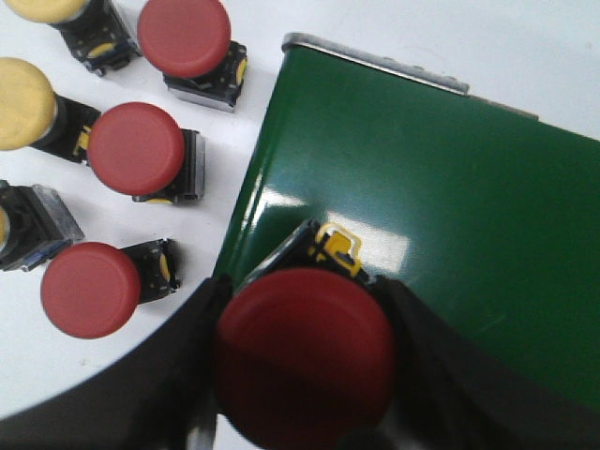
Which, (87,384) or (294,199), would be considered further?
(294,199)

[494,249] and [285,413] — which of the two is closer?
[285,413]

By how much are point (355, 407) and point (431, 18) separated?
0.775 feet

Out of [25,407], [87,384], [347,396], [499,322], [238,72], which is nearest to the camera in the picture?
[87,384]

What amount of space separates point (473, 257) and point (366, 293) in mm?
105

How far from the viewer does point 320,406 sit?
9.5cm

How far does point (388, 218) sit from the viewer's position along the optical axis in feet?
0.628

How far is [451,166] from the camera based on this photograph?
0.193 m

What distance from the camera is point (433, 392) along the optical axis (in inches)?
3.15

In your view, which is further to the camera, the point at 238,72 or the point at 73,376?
the point at 73,376

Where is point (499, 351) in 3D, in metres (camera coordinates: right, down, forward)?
(0.081, 0.060, 0.190)

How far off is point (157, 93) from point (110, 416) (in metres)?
0.225

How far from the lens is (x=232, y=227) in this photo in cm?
19.3

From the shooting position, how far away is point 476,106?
19.5 cm

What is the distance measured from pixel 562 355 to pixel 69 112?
0.243 metres

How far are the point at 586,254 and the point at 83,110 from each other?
235 mm

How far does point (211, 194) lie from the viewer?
25.9cm

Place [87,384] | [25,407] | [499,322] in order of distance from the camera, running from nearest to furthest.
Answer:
[87,384] → [499,322] → [25,407]

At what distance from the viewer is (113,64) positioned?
0.250 meters

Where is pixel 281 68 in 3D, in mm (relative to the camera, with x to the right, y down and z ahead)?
(-8, -59, 200)

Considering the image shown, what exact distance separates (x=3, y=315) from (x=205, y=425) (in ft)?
0.699

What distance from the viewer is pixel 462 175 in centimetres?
19.3

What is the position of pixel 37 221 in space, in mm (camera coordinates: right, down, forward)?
(-124, 8, 218)
